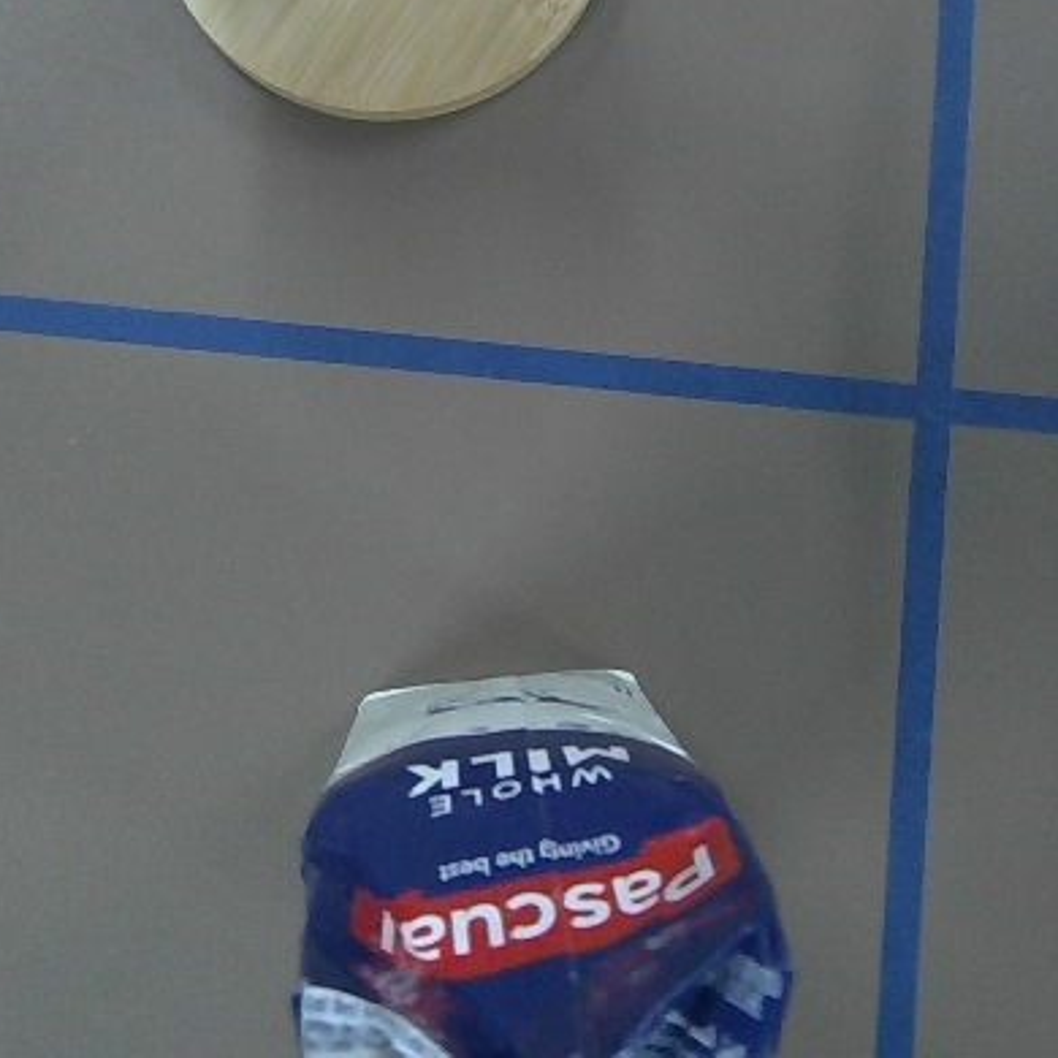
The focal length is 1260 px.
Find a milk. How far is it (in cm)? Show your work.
Position in the image: (530, 896)
Edge pixels: (302, 864), (760, 864)
Size in the image = 760 - 302 = 458 px
Real size ~ 6.7 cm
Distance = focal length * real size / size in the image = 1260 * 6.7 / 458 = 18.4 cm
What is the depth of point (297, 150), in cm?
35.0
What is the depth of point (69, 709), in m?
0.336
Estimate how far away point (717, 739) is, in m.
0.337
